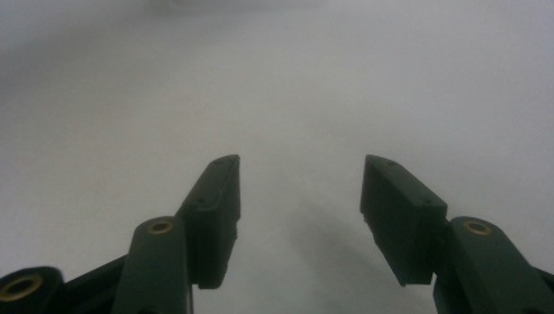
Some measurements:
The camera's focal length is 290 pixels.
I want to know how far the surface at (320,204) is from the camera. Give it in mm.
142 mm
Hey, which is nearer the camera, the surface at (118,26) or the surface at (348,194)?
the surface at (348,194)
Figure out whether the surface at (231,71) or the surface at (213,200) is nearer the camera.
the surface at (213,200)
Tell me the distance from the camera to the surface at (135,34). Give it in mm.
240 mm
